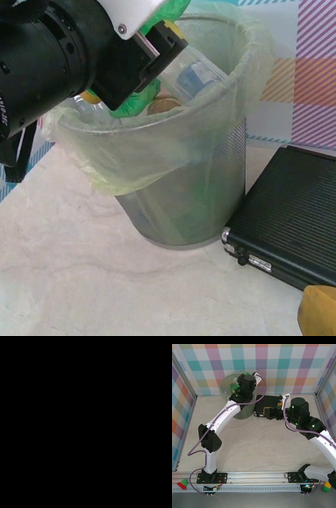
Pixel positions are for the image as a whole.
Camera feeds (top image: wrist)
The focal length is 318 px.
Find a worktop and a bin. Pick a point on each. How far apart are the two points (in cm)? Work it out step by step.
Worktop: pixel (84, 291), depth: about 53.9 cm
Bin: pixel (192, 194), depth: about 42.0 cm
Gap in the image plane: about 23.4 cm
Depth gap = 53.9 - 42.0 = 11.9 cm
Distance = sqrt(gap in the image plane^2 + depth gap^2) = sqrt(23.4^2 + 11.9^2) = 26.3 cm
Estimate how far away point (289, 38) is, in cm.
49.0
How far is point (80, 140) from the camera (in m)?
0.354
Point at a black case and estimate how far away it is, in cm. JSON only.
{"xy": [333, 218], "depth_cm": 41.9}
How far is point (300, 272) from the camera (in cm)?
39.5
